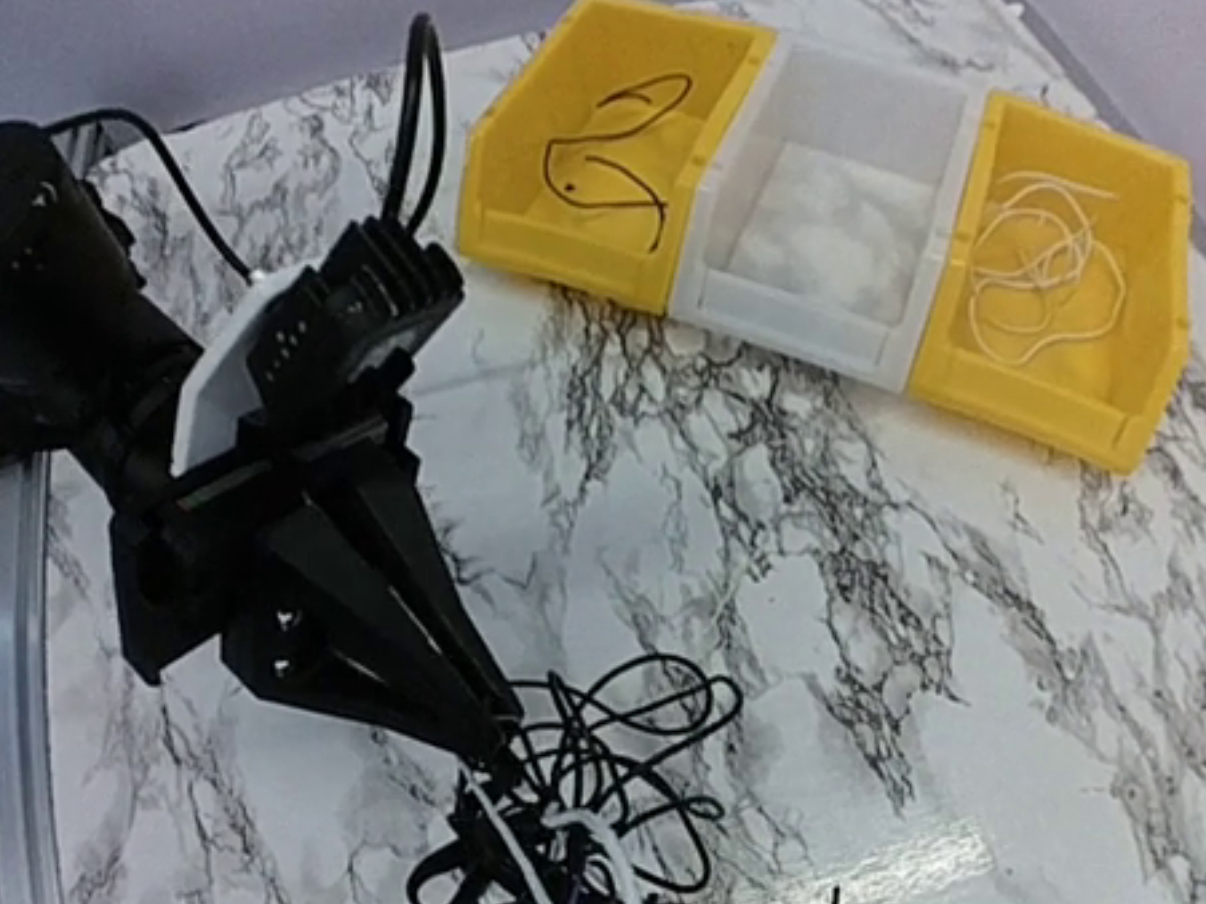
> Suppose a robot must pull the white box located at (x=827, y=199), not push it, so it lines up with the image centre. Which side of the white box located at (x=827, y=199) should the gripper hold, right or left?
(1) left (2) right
1
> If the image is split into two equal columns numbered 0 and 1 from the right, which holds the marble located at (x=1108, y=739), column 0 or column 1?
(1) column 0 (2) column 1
1
